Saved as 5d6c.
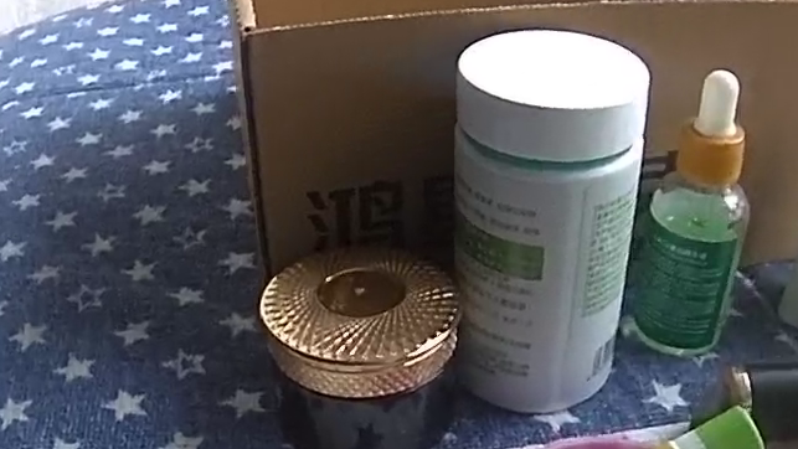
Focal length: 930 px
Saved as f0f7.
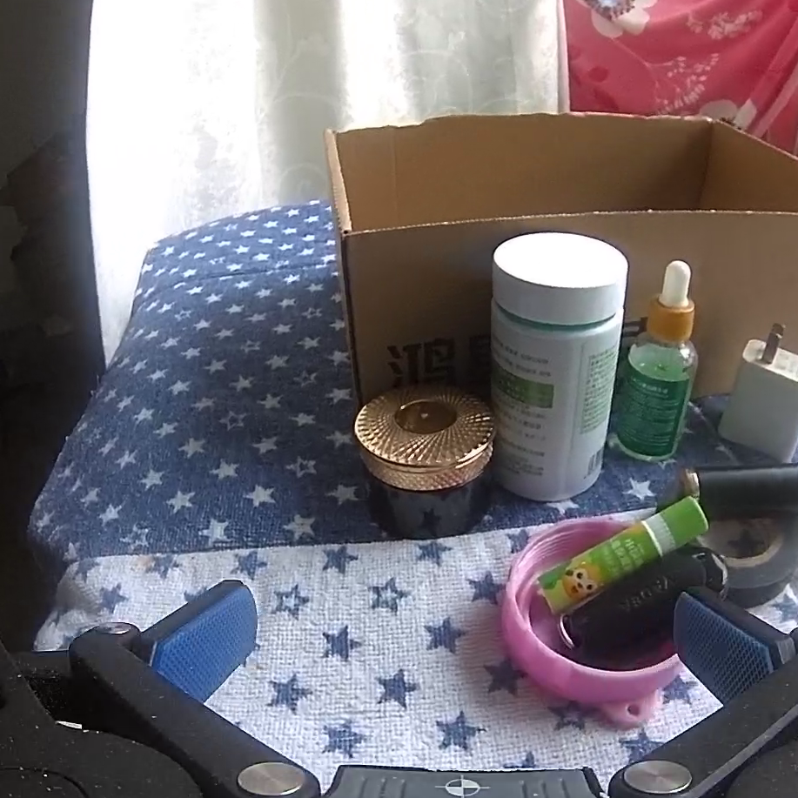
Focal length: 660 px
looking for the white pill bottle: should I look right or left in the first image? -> right
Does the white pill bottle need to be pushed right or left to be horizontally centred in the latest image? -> left
